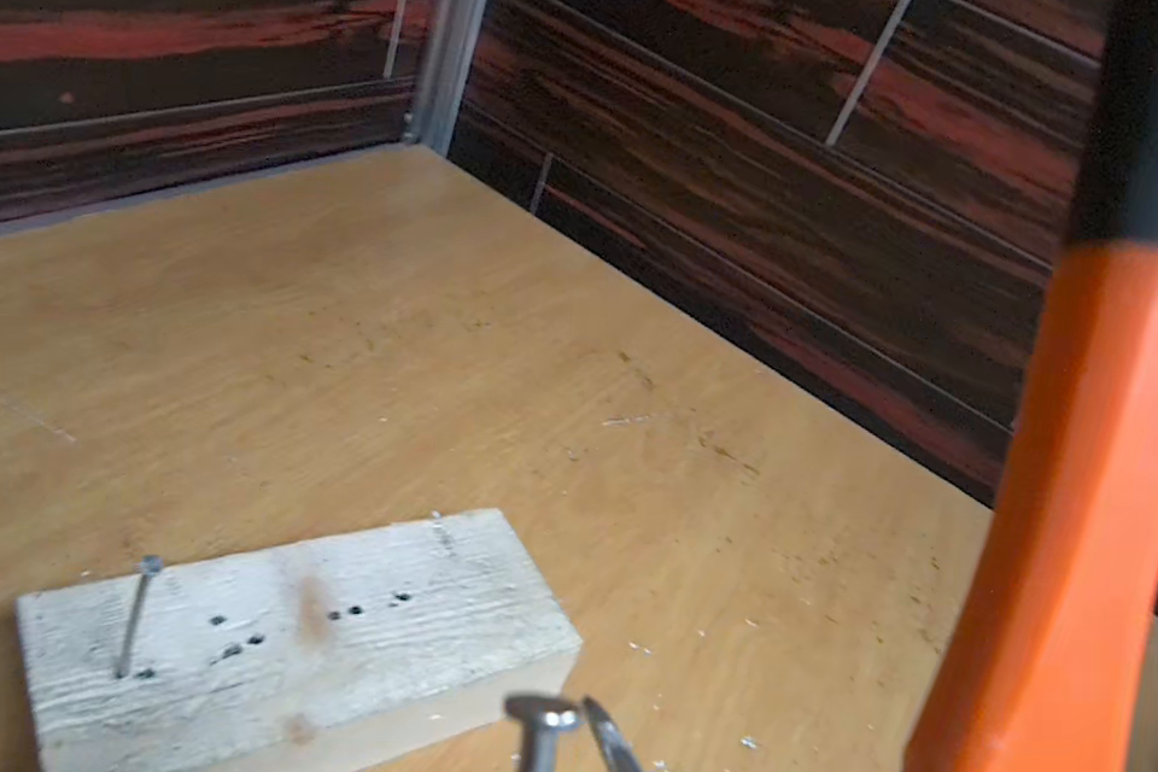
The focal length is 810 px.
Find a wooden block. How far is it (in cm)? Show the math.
Location: (321, 654)
Endpoints: (36, 734), (574, 629)
Apparent size = sqrt((574 - 36)^2 + (734 - 629)^2) = 548 px
True size: about 19.7 cm
Distance from the camera = focal length * true size / apparent size = 810 * 19.7 / 548 = 29.1 cm
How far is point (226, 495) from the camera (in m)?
0.389
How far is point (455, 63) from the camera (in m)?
0.754
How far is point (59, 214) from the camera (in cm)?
50.8
